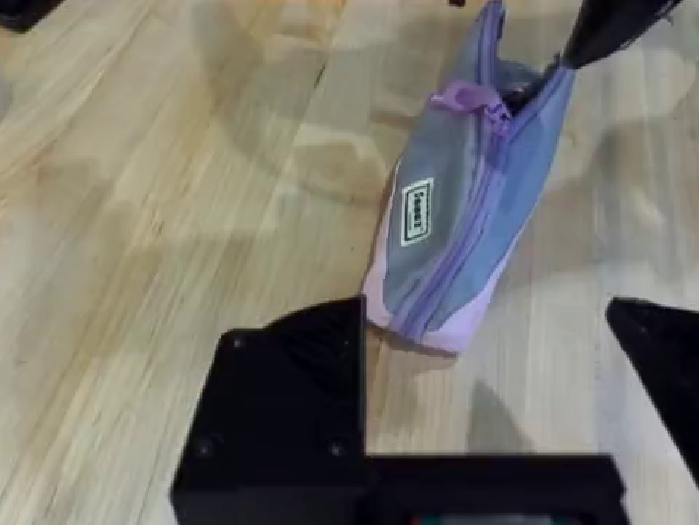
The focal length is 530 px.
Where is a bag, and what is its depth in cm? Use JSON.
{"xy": [468, 218], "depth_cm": 26.4}
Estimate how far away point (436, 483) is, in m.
0.100
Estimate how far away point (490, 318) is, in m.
0.339
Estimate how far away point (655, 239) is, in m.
0.402
